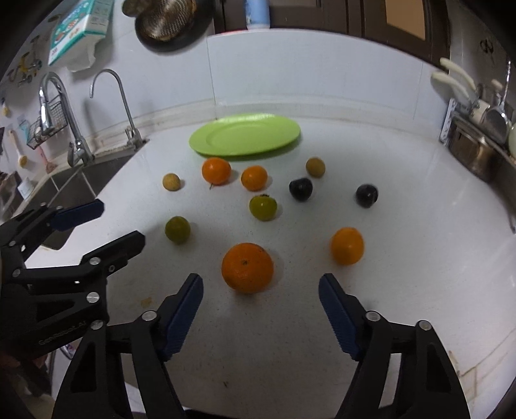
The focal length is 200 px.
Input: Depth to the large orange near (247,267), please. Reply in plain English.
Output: The large orange near (247,267) lies at roughly 14.0 cm from the camera.
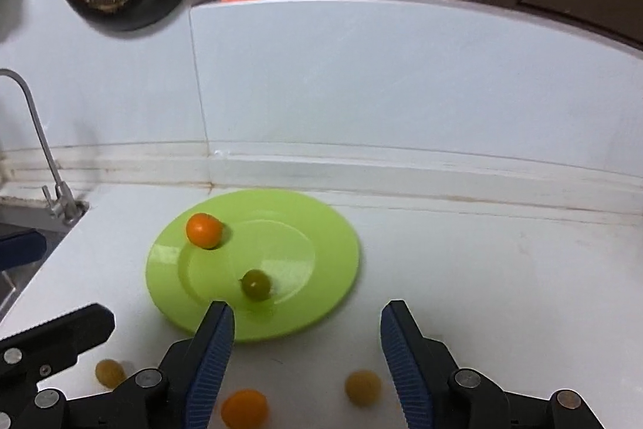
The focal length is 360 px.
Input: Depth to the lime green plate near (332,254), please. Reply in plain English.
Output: The lime green plate near (332,254) lies at roughly 35.9 cm from the camera.
